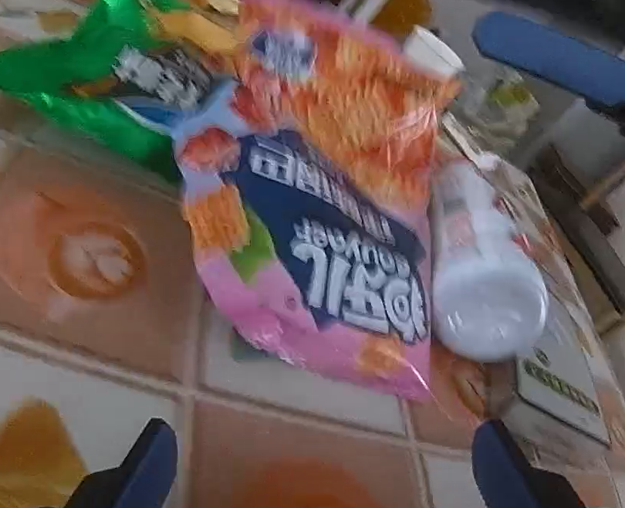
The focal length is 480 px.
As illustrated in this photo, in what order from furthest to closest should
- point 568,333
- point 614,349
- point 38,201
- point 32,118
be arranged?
point 614,349 → point 568,333 → point 32,118 → point 38,201

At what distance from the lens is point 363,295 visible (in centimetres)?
19.8

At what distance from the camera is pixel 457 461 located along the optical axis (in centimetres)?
20.3

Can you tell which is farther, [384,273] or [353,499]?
[384,273]

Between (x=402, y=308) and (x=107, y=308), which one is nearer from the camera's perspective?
(x=107, y=308)

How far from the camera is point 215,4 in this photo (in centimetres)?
44.7

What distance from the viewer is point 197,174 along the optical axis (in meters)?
0.184

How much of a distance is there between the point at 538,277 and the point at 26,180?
25.0cm

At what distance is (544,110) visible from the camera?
71.53 inches

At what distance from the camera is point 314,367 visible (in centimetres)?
18.7

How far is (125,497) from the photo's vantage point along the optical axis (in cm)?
7.8

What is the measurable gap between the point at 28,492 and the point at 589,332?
1.652ft

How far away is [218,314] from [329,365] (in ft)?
0.160

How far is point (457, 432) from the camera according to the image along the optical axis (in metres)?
0.217

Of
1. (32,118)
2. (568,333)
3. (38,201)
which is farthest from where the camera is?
(568,333)

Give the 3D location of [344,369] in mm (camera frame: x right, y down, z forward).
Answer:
(13, 47, 190)

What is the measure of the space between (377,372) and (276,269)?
6.2 centimetres

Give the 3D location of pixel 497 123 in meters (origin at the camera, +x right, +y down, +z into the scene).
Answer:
(0.765, -0.563, 1.839)

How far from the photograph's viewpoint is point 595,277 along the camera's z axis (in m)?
0.947

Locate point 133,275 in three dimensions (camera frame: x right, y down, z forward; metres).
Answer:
(-0.070, 0.007, 0.176)

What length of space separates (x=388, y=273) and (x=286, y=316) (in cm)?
6.1

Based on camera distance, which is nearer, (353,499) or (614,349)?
(353,499)

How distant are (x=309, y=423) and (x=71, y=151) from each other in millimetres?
163
